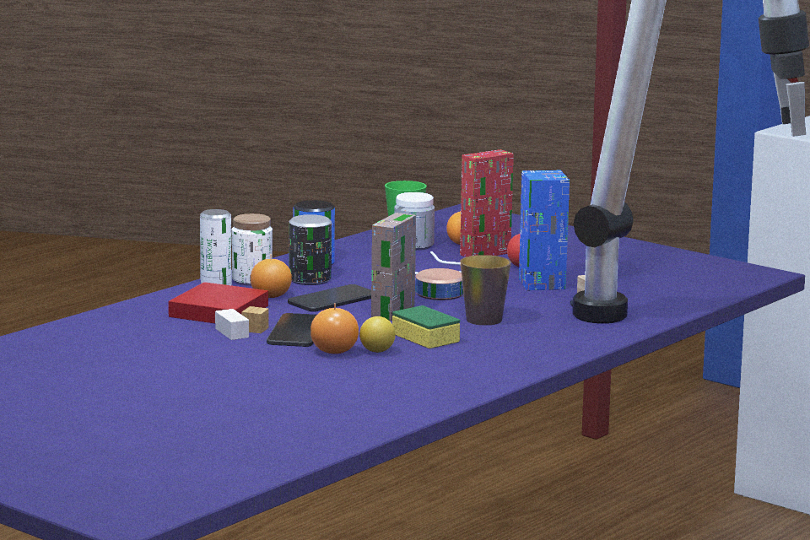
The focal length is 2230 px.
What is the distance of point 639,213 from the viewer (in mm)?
7056

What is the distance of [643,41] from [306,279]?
2.449 feet

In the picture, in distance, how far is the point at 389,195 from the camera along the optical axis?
13.700 feet

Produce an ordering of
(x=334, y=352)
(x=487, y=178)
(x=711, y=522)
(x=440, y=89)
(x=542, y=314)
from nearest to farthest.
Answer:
(x=334, y=352) < (x=542, y=314) < (x=487, y=178) < (x=711, y=522) < (x=440, y=89)

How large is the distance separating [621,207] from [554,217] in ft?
0.680

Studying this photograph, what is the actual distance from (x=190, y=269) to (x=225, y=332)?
11.718 feet

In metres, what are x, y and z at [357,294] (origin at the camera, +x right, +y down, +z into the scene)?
(-0.081, 0.042, 3.798)

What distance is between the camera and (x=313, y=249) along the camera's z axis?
3.859 metres

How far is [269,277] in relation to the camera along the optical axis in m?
3.766

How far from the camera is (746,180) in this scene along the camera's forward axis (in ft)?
19.408

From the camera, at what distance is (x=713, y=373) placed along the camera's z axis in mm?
6108

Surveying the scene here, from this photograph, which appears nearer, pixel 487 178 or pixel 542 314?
pixel 542 314

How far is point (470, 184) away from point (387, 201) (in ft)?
0.732

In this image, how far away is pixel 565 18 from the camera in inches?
273.42

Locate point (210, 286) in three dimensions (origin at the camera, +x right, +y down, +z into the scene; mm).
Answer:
(-328, 28, 3763)

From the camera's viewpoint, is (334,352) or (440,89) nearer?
(334,352)

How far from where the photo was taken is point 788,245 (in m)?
5.071
